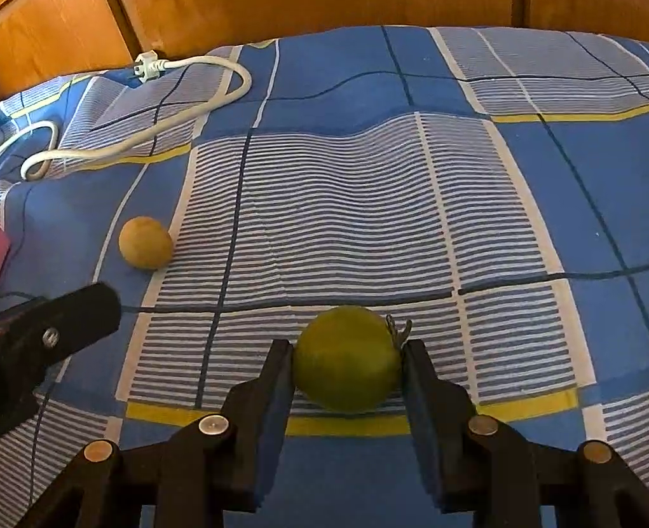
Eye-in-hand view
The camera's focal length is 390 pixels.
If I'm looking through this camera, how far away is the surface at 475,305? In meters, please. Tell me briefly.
It's roughly 0.130 meters from the lens.
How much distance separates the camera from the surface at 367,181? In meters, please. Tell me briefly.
Approximately 0.175 meters.
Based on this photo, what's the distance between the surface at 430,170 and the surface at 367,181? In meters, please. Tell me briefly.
Straight line: 0.029 meters.
